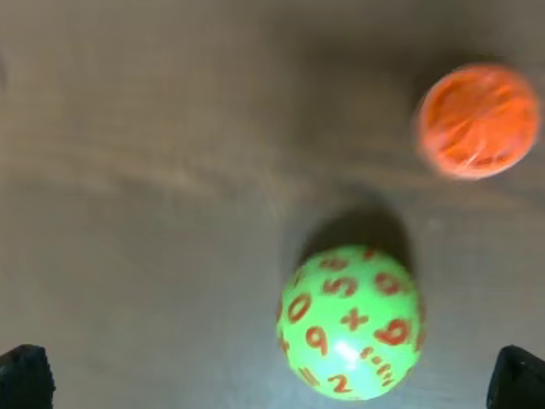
width check, the ball at (351, 322) vs 50 mm: is it wider
Options: No | Yes
Answer: Yes
width check, the orange spoked round toy vs 30 mm: is it wider
Options: Yes | No
Answer: Yes
The ball at (351, 322) is how far from the orange spoked round toy at (477, 118)?
Options: 112 mm | 542 mm | 247 mm
Answer: 112 mm
